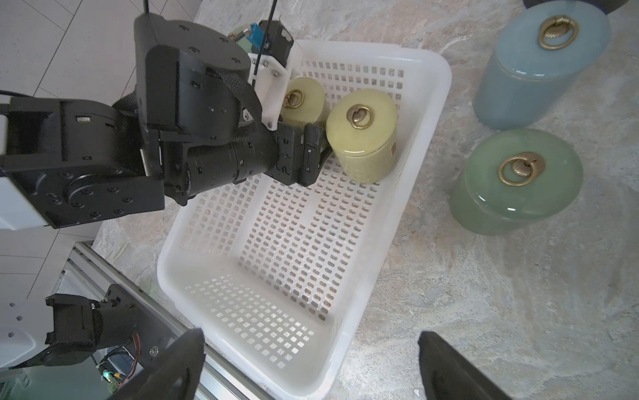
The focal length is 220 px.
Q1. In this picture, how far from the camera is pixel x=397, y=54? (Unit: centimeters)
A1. 23.9

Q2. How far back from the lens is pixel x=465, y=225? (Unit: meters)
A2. 0.267

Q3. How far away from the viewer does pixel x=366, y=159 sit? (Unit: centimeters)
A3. 24.9

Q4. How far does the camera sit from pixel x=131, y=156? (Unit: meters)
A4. 0.169

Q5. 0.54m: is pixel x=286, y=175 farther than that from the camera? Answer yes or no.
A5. No

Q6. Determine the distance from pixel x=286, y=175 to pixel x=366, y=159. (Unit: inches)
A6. 3.9

